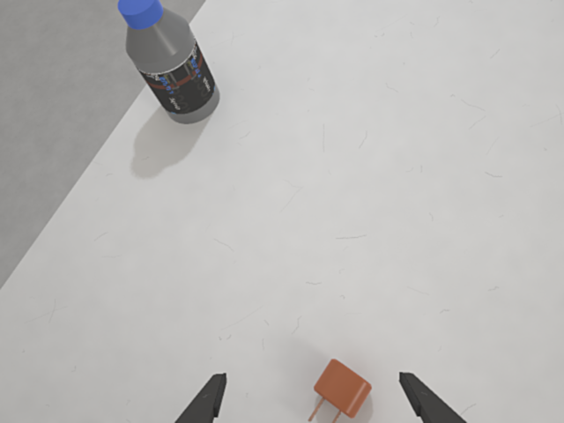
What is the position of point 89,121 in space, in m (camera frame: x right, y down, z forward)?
(-0.646, -0.303, 1.457)

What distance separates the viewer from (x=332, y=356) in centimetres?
29.7

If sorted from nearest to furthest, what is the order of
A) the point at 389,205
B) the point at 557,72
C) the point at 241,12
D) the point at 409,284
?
the point at 409,284
the point at 389,205
the point at 557,72
the point at 241,12

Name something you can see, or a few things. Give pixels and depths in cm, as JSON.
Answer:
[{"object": "bottle", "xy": [169, 60], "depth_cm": 34.0}, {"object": "plug", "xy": [341, 389], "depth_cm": 26.6}]

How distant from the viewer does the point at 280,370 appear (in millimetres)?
299

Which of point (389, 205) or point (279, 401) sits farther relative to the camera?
point (389, 205)

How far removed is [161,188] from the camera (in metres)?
0.383

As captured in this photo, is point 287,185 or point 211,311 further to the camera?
point 287,185

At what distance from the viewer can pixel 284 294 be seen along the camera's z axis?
322 mm

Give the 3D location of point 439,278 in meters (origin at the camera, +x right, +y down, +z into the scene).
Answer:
(0.111, 0.048, 0.306)

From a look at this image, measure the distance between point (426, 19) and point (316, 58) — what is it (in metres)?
0.109

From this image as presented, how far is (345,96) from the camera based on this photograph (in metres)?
0.389

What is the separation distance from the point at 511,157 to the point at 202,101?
0.261 m

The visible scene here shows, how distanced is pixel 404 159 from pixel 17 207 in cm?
136.6

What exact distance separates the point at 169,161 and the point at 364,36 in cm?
21.9

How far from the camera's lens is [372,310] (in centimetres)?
30.5

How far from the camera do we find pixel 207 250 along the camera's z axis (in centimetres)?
34.9

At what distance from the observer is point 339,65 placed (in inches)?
15.96
